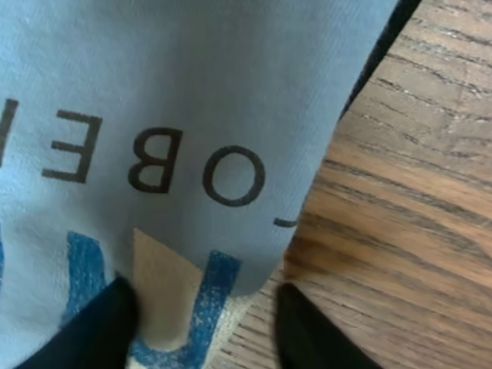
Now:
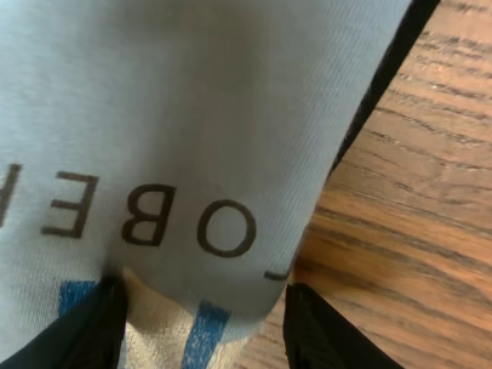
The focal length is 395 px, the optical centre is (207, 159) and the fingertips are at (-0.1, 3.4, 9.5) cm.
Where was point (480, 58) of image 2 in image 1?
out of view
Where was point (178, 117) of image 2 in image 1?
[183, 52]
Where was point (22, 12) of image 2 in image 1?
out of view
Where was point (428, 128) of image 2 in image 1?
[439, 76]
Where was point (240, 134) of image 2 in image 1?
[247, 73]
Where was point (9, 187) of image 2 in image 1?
[6, 124]
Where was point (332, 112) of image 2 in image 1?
[349, 49]
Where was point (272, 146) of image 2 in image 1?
[279, 87]
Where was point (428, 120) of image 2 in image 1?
[440, 68]
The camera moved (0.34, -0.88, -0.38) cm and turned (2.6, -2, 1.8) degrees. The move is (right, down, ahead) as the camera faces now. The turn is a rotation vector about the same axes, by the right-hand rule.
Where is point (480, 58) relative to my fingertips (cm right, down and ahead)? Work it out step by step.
In image 1: out of view, so can't triangulate
Depth ≈ 8.4 cm
Right of the camera = (x - centre x) × depth / focal length = (480 - 207) × 8.4 / 395 = 5.8 cm
Down from the camera = (y - centre y) × depth / focal length = (58 - 159) × 8.4 / 395 = -2.1 cm
From the fingertips = (right, down, depth) - fingertips = (5.8, -2.1, 8.4) - (-0.1, 3.4, 9.5) = (5.9, -5.5, -1.1) cm
Would closing now pinch that exact spot? no
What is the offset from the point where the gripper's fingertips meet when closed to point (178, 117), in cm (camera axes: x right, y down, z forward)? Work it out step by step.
In image 1: (183, 52)
Lens distortion: small
With the camera's turn undone = (183, 52) rotated by (-2.6, 2, -1.8) degrees = (194, 72)
Parallax in y = 72 - 117 = -45 px
Pixels from centre = 72 - 159 = -87 px
Depth = (focal length × move down - pixels from centre × move ahead) / parallax = (395 × (-0.88) - (-87) × (-0.38)) / (-45) = (-347.6 - 33.06) / (-45) = -380.66 / (-45) = 8.5 cm
Right of the camera = (x - centre x) × depth / focal length = (178 - 207) × 8.5 / 395 = -0.6 cm
Down from the camera = (y - centre y) × depth / focal length = (117 - 159) × 8.5 / 395 = -0.9 cm
From the fingertips = (right, down, depth) - fingertips = (-0.6, -0.9, 8.5) - (-0.1, 3.4, 9.5) = (-0.5, -4.3, -1.0) cm
Would closing now pinch that exact spot? no
